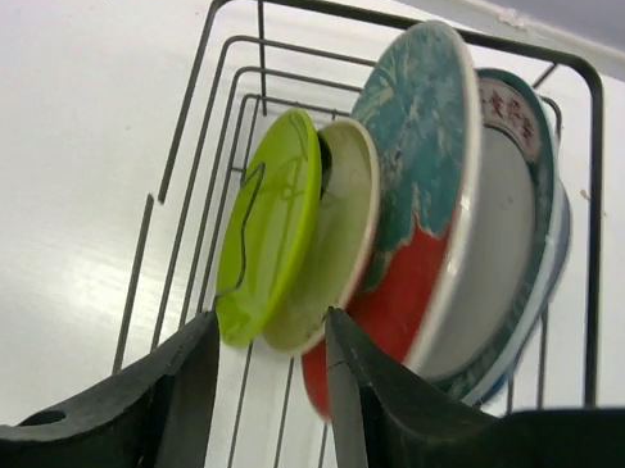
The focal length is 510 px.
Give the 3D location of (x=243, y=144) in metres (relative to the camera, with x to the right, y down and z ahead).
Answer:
(-0.055, -0.071, 0.405)

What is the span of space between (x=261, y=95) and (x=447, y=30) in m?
0.216

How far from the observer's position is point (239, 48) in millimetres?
428

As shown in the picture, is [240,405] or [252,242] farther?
[240,405]

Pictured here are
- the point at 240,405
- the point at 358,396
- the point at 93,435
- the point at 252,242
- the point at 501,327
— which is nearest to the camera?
the point at 93,435

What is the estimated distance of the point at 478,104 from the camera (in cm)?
18.8

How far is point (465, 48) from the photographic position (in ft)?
0.684

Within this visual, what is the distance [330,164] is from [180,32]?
212mm

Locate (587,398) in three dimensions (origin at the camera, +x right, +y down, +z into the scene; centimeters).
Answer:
(15.3, 9.1, 28.3)

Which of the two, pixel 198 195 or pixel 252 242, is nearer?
pixel 252 242

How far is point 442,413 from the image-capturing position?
7.4 cm

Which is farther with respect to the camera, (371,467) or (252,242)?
(252,242)

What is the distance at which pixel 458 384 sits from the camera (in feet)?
0.776

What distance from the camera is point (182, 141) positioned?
0.400 meters

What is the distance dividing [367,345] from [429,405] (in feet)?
0.109

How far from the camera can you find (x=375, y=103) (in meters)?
0.324

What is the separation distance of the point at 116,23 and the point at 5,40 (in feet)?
0.291

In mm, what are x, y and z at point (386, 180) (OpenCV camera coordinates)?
(42, -31, 295)

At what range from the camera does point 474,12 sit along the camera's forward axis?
47.5 centimetres

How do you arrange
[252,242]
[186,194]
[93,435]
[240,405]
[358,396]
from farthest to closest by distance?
1. [186,194]
2. [240,405]
3. [252,242]
4. [358,396]
5. [93,435]

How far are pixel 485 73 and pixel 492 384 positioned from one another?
158mm

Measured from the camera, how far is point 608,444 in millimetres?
33

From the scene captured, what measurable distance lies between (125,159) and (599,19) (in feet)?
1.404
